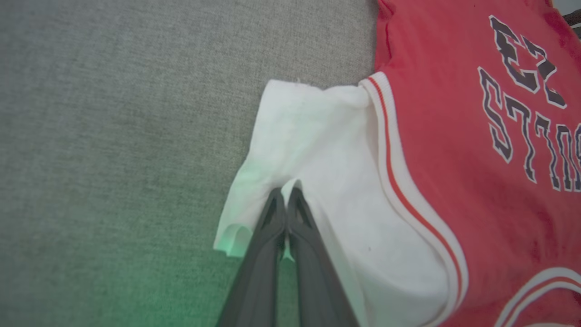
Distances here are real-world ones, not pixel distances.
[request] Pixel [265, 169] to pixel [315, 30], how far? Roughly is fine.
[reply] 9 cm
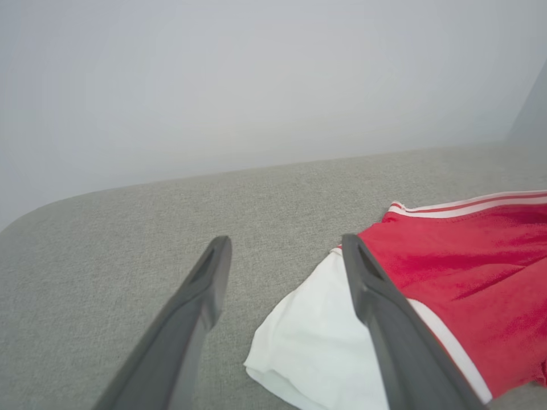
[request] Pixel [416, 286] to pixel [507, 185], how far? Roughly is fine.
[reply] 22 cm
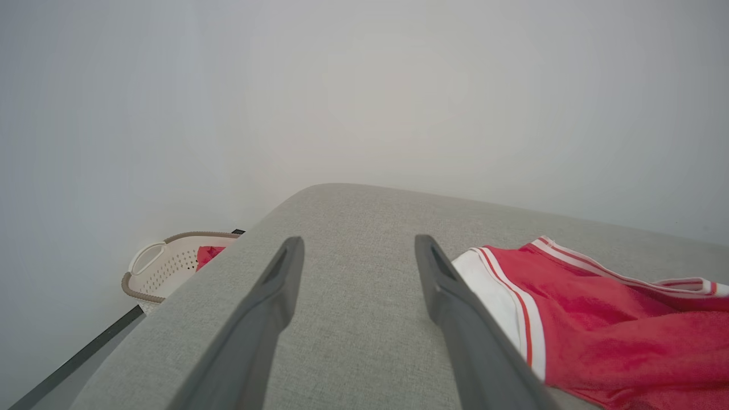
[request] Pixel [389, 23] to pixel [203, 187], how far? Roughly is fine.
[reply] 67 cm
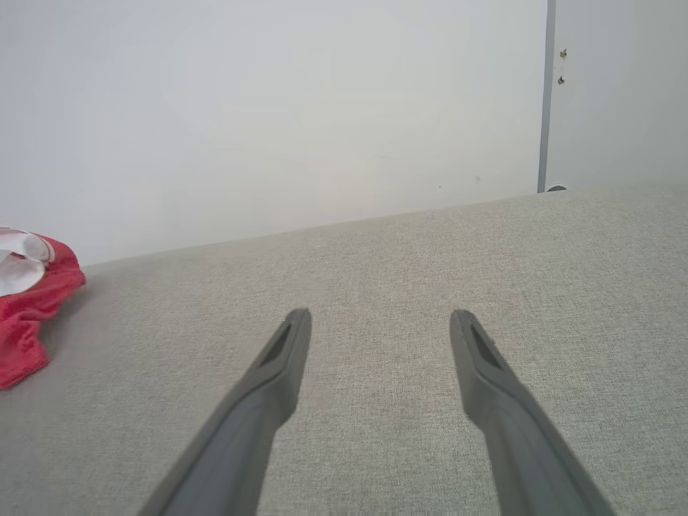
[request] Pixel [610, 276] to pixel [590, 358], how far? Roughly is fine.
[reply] 9 cm
